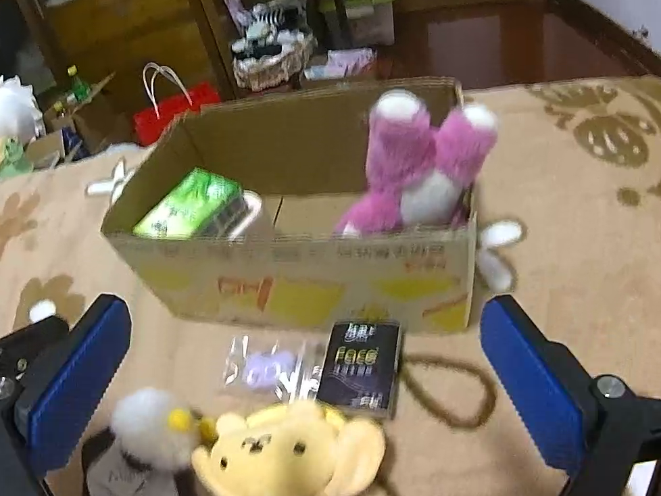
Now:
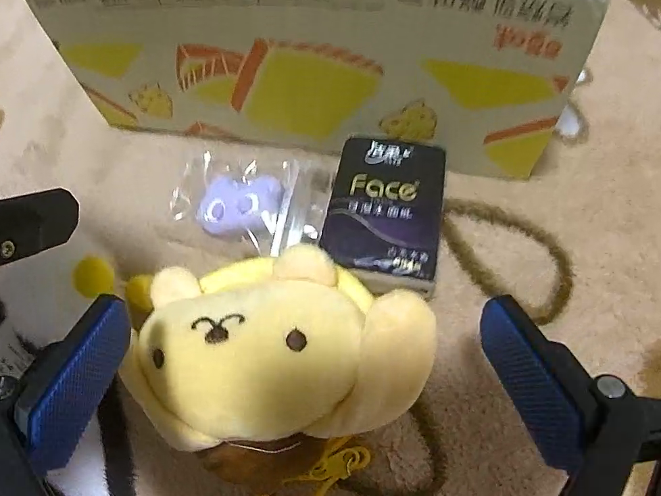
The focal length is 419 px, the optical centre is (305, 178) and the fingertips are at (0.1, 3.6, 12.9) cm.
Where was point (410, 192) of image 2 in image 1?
[372, 356]
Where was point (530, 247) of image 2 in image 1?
[465, 379]
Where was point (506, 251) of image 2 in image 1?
[446, 384]
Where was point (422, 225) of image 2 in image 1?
[379, 377]
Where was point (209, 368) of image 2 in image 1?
[252, 466]
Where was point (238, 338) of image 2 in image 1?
[267, 449]
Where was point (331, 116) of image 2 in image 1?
[320, 312]
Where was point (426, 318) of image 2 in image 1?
[377, 433]
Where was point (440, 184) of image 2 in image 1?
[394, 347]
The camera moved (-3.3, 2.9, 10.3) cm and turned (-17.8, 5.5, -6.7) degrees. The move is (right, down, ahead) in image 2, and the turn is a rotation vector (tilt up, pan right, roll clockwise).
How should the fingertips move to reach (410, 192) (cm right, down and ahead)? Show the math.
Match in image 1: (372, 356)
Lens distortion: large, but it mostly cancels out here
Without the rotation = (372, 356) rotated by (17.8, -5.5, 6.7) degrees = (315, 219)
Shift in x = 315 - 410 = -95 px
Pixels from centre = 315 - 305 = 10 px
Depth = (focal length * move right - pixels from centre * move ahead) / shift = (419 * (-3.3) - 10 * 10.3) / (-95) = (-1382.7 - 103) / (-95) = -1485.7 / (-95) = 15.6 cm
Right of the camera = (x - centre x) * depth / focal length = (410 - 305) * 15.6 / 419 = 3.9 cm
Down from the camera = (y - centre y) * depth / focal length = (192 - 178) * 15.6 / 419 = 0.5 cm
From the fingertips = (right, down, depth) - fingertips = (3.9, 0.5, 15.6) - (0.1, 3.6, 12.9) = (3.8, -3.1, 2.7) cm
Between the fingers? no
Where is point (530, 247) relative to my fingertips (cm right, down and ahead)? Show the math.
Match in image 1: (465, 379)
Lens distortion: large, but it mostly cancels out here
Without the rotation = (465, 379) rotated by (17.8, -5.5, 6.7) degrees = (393, 245)
Shift in x = 393 - 530 = -137 px
Pixels from centre = 393 - 305 = 88 px
Depth = (focal length * move right - pixels from centre * move ahead) / shift = (419 * (-3.3) - 88 * 10.3) / (-137) = (-1382.7 - 906.4) / (-137) = -2289.1 / (-137) = 16.7 cm
Right of the camera: about 10.1 cm
Down from the camera: about 3.1 cm
From the fingertips = (right, down, depth) - fingertips = (10.1, 3.1, 16.7) - (0.1, 3.6, 12.9) = (10.0, -0.5, 3.8) cm
Between the fingers? no
